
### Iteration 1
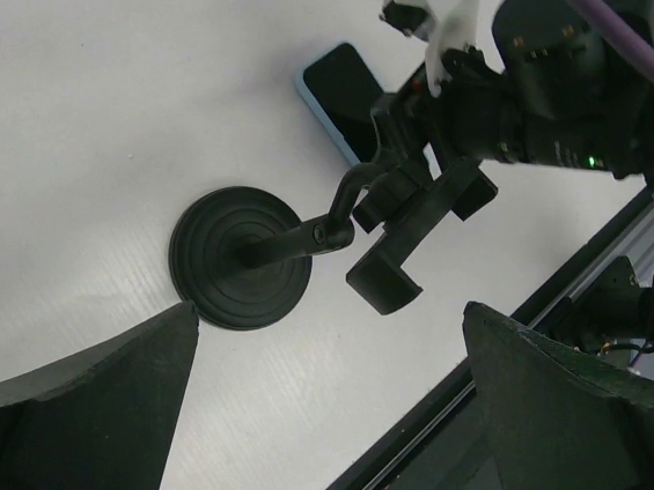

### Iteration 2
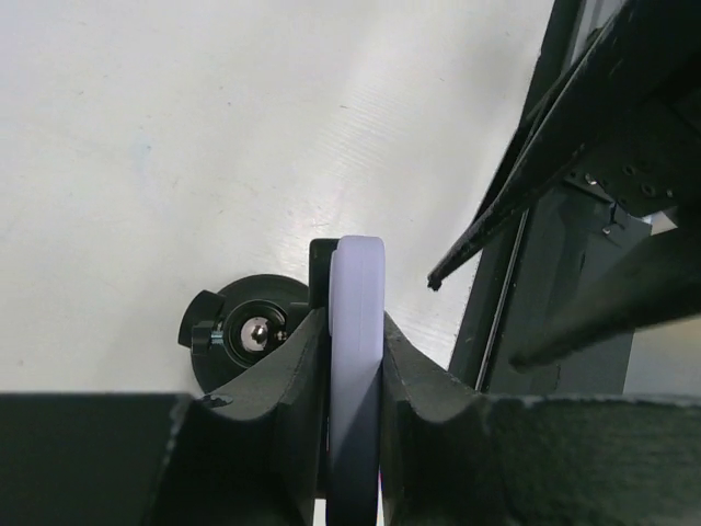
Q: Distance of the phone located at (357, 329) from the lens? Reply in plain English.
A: In camera coordinates, the phone located at (357, 329) has a depth of 4.1 in.
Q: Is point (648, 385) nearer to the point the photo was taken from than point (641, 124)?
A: nope
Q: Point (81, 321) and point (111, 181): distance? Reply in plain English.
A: The vector from point (81, 321) to point (111, 181) has a length of 4.4 in.
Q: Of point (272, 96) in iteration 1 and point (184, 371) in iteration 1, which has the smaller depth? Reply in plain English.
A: In the depth comparison of point (272, 96) in iteration 1 and point (184, 371) in iteration 1, the closer one is point (184, 371) in iteration 1.
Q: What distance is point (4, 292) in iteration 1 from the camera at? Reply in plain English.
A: The image puts point (4, 292) in iteration 1 at a depth of 11.1 in.
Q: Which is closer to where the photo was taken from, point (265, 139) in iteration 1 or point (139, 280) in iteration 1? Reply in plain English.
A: In the comparison between point (265, 139) in iteration 1 and point (139, 280) in iteration 1, the closer to the camera is point (139, 280) in iteration 1.
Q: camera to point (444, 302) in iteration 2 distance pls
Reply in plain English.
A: The depth of point (444, 302) in iteration 2 is 14.9 in.
